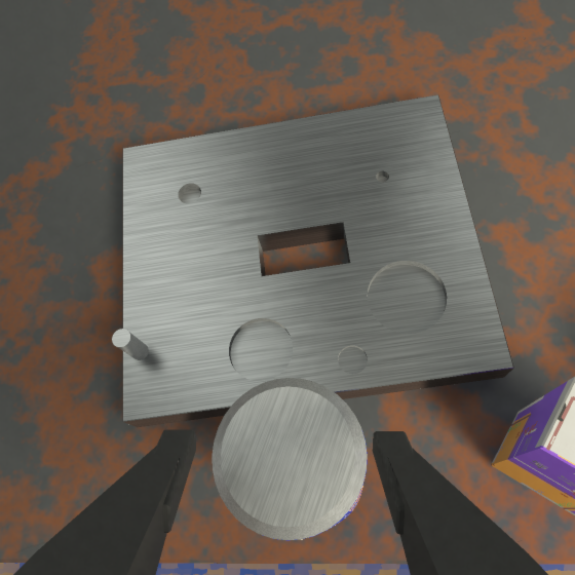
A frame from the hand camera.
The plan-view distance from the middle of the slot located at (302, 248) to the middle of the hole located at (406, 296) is 3 inches.
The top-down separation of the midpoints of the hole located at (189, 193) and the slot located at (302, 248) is 3 inches.
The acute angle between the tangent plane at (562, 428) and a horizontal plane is 0°.
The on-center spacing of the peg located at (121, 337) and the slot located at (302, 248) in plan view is 4 inches.
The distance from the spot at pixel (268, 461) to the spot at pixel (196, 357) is 6 inches.
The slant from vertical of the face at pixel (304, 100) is 90°.
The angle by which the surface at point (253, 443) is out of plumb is 90°.
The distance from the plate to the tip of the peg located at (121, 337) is 1 inch.
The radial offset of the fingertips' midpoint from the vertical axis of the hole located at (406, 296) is 4 inches.
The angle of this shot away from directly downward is 23°.
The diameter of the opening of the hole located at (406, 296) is 2 inches.
